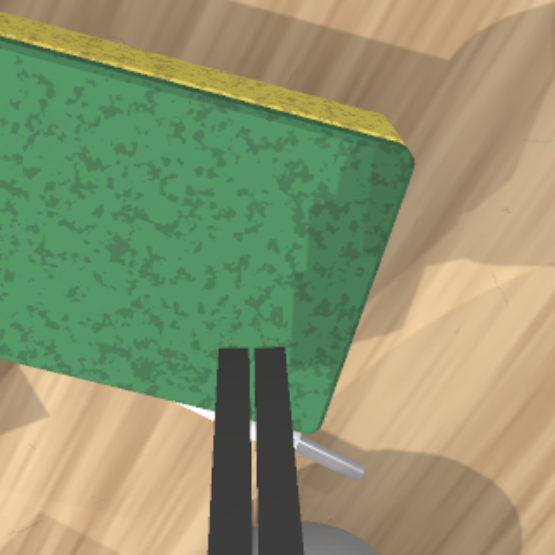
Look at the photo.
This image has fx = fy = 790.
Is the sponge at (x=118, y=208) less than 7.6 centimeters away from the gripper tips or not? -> Yes.
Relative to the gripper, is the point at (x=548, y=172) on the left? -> No.
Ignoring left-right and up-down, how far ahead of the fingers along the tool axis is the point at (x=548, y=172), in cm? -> ~4.7 centimeters.
